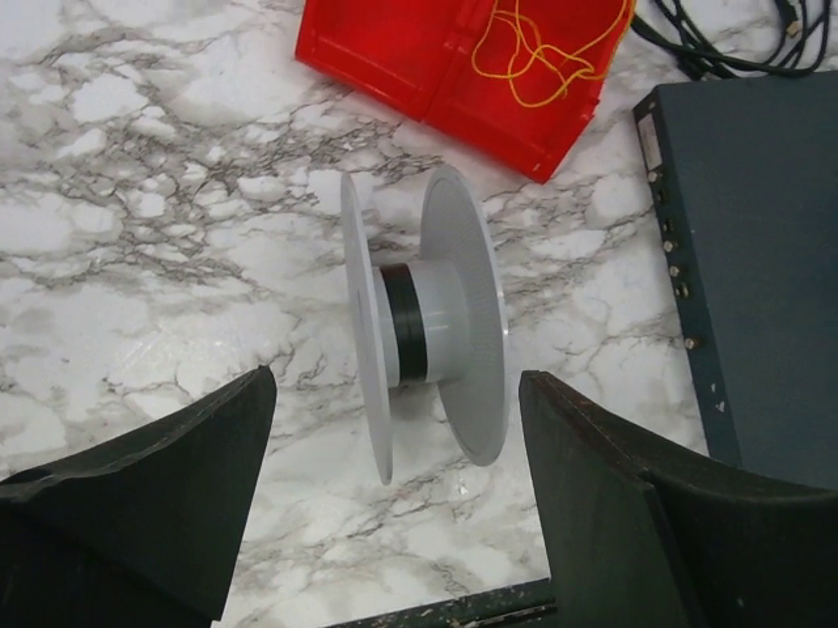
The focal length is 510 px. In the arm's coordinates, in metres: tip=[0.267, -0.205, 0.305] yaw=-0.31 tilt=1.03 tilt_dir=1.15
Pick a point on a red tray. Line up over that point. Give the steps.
Red tray: at (402, 51)
Going straight down, the gripper lands at: (368, 389)
Error right in the image ≈ 0.040 m
Error up in the image ≈ 0.312 m
Image right, in the arm's axes = (cos(yaw), sin(yaw)) = (cos(-0.31), sin(-0.31)) = (0.952, -0.305)
Image up, in the arm's axes = (-sin(yaw), cos(yaw)) = (0.305, 0.952)
Move = error right × image right + error up × image up = 0.040 × (0.952, -0.305) + 0.312 × (0.305, 0.952) = (0.133, 0.285) m
New position = tip + move = (0.267, -0.205) + (0.133, 0.285) = (0.400, 0.080) m
Distance to move = √(0.133² + 0.285²) = 0.315 m
Lined up to begin with (within 0.02 m)? 0.315 ≥ 0.02, so no
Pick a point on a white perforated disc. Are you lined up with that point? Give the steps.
White perforated disc: at (455, 232)
Going straight down, the gripper lands at: (368, 389)
Error right in the image ≈ 0.054 m
Error up in the image ≈ 0.096 m
Image right, in the arm's axes = (cos(yaw), sin(yaw)) = (cos(-0.31), sin(-0.31)) = (0.952, -0.305)
Image up, in the arm's axes = (-sin(yaw), cos(yaw)) = (0.305, 0.952)
Move = error right × image right + error up × image up = 0.054 × (0.952, -0.305) + 0.096 × (0.305, 0.952) = (0.081, 0.075) m
New position = tip + move = (0.267, -0.205) + (0.081, 0.075) = (0.348, -0.130) m
Distance to move = √(0.081² + 0.075²) = 0.110 m
Lined up (within 0.02 m)? 0.110 ≥ 0.02, so no
